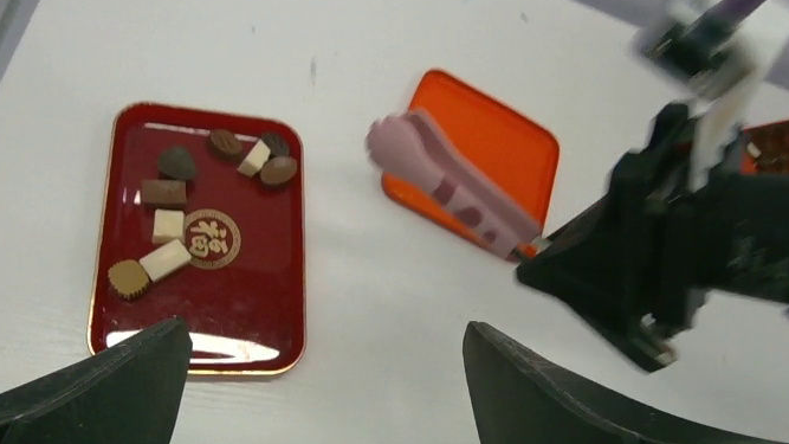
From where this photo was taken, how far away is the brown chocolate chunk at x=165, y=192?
Approximately 0.432m.
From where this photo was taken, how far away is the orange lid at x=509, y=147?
Approximately 0.589m.
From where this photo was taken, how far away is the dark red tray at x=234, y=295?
Approximately 0.440m.
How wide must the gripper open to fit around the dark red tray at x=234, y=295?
Approximately 0.169m.
